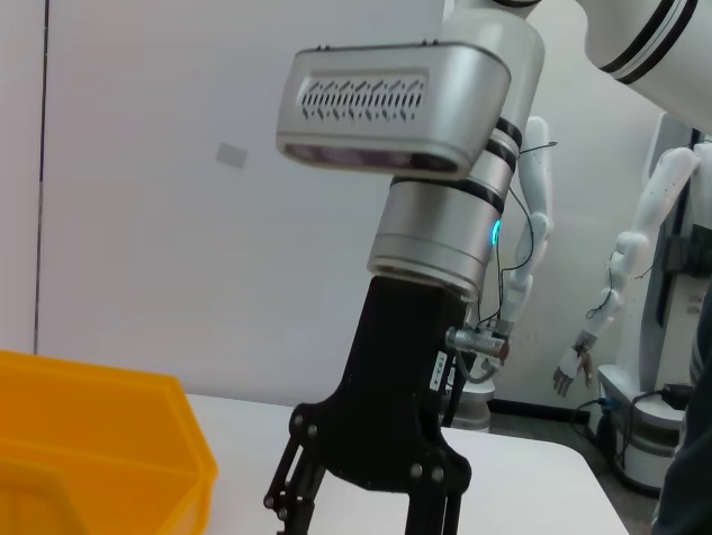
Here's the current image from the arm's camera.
1. Not the pixel distance, the real one: how far is the trash can seen at (x=99, y=470) from the spot at pixel (x=257, y=371)?
a: 0.60 metres
b: 0.15 metres
c: 0.30 metres
c
2. By what amount is the spot at pixel (x=661, y=439) deeper than the trash can seen at (x=99, y=470)?
a: 1.84 metres
b: 1.18 metres
c: 2.88 metres
d: 4.51 metres
a
3. What's the distance to the spot at pixel (x=633, y=297) from the camera position?
a: 1.24 metres
b: 2.61 metres
c: 0.59 metres
d: 5.47 metres
b
4. How far off is the spot at pixel (x=613, y=397) from whoever took this picture?
a: 4.13 metres
b: 2.56 metres
c: 6.67 metres
d: 1.59 metres
b
